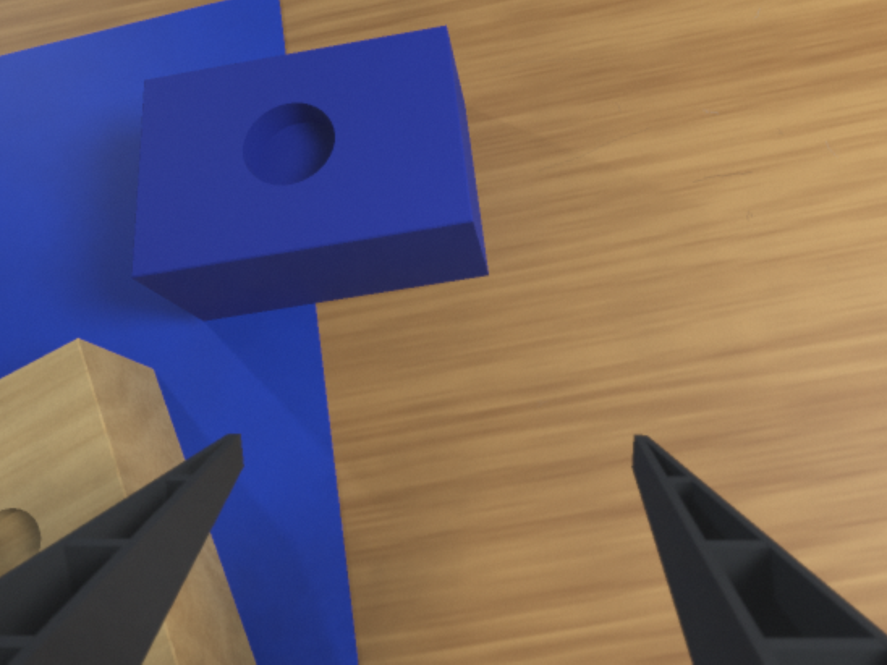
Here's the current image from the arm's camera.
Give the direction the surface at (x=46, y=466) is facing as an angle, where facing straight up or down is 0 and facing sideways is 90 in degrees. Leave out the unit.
0
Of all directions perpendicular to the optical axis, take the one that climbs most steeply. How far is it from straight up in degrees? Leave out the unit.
71
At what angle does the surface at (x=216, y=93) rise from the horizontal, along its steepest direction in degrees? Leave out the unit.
0
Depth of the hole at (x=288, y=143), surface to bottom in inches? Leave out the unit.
0.4
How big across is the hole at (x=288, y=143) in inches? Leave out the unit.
1.2
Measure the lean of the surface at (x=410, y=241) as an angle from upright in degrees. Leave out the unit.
0
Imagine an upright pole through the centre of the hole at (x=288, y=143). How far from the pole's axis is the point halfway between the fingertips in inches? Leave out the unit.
4.4
